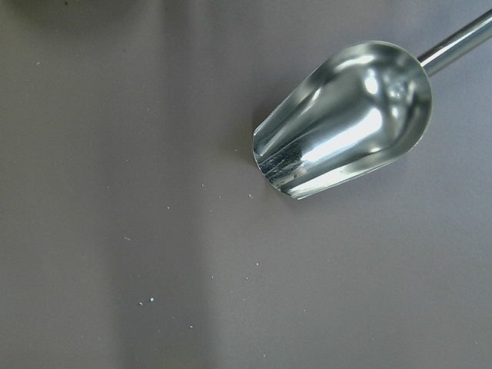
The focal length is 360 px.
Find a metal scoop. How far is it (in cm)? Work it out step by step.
Location: (346, 141)
Endpoints: (350, 46), (409, 149)
Size in the image = √((409 - 350)² + (149 - 46)²) = 119 px
Actual size ≈ 9.4 cm
Depth = focal length × actual size / size in the image = 360 × 9.4 / 119 = 28.4 cm
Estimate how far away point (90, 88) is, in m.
0.316
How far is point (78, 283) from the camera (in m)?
0.327
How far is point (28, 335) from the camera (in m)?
0.330
